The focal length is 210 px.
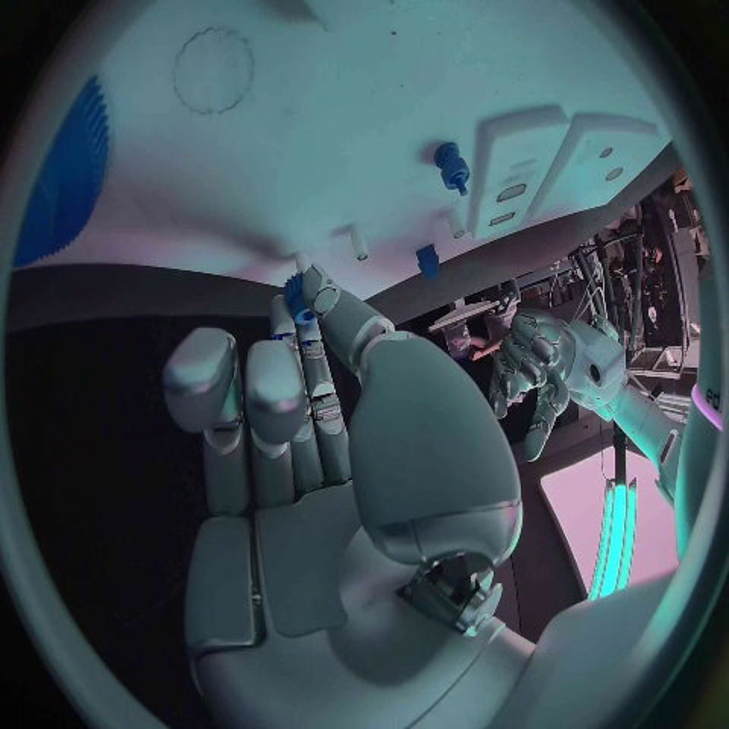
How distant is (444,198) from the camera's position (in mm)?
114

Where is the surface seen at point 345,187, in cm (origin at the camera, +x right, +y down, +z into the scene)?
(-0.6, -7.1, 8.9)

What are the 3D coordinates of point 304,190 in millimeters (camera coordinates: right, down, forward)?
(-26, -66, 82)

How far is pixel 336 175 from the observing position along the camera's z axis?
3.15 inches

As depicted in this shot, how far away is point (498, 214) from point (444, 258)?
0.093 metres

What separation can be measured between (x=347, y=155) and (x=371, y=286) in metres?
0.173

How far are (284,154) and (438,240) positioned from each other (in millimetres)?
155

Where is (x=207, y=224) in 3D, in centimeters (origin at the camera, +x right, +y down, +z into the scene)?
(-7.2, -5.3, 7.3)

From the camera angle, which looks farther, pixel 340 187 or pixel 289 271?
pixel 289 271

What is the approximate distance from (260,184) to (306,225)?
3.9cm

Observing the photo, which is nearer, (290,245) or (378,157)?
(378,157)

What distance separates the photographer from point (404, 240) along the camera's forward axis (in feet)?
0.520

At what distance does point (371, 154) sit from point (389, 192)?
29 millimetres

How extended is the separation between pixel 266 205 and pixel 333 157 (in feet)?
0.120

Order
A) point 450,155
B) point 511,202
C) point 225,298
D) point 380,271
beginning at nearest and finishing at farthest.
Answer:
point 450,155 → point 511,202 → point 225,298 → point 380,271

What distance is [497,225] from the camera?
0.145 m

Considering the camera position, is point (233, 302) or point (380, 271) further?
point (380, 271)

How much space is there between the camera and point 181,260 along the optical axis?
8.2cm

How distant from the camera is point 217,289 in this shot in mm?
137

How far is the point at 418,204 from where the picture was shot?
116mm

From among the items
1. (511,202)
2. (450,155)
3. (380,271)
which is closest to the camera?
(450,155)

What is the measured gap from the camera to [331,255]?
14.8cm

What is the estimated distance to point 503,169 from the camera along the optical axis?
8.0 centimetres
